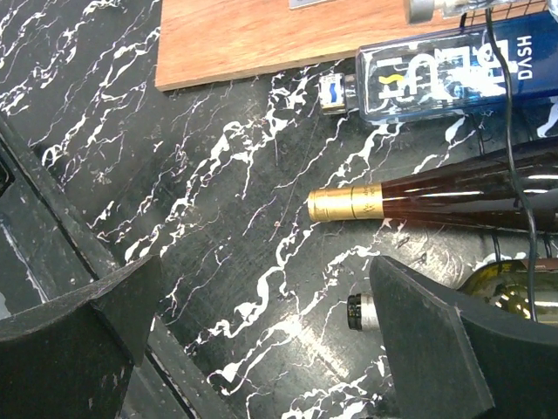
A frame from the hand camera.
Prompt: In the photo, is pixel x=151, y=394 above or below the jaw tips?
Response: below

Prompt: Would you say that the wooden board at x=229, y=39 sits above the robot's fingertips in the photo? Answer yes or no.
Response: yes

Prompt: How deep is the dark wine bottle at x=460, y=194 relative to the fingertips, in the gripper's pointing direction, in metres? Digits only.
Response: 0.110

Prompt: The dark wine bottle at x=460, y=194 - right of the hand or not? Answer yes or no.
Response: yes

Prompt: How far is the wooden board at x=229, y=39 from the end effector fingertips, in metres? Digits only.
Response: 0.363

